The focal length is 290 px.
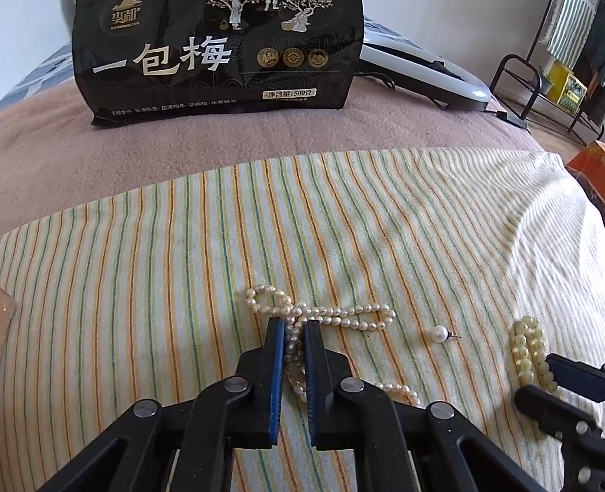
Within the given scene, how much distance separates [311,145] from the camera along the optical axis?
20.5 cm

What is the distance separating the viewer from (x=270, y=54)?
0.193m

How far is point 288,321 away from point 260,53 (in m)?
0.197

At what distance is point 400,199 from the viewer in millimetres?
178

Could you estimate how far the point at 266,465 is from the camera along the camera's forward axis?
0.286ft

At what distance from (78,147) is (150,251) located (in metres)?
0.144

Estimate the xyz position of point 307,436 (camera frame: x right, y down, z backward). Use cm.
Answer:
(0.3, 7.4, -9.6)

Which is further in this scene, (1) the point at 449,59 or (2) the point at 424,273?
(1) the point at 449,59

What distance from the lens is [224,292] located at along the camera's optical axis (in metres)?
0.127

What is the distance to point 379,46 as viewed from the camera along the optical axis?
40.5 centimetres

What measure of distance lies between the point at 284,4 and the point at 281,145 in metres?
0.121

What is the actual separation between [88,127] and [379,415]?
0.290 m

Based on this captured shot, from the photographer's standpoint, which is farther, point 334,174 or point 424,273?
point 334,174

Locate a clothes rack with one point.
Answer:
[594,44]

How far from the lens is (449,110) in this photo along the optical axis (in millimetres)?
300

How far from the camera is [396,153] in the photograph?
205mm

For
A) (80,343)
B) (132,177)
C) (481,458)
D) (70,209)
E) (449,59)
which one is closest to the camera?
(481,458)

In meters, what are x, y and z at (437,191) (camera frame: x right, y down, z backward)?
(0.095, -0.039, -0.189)
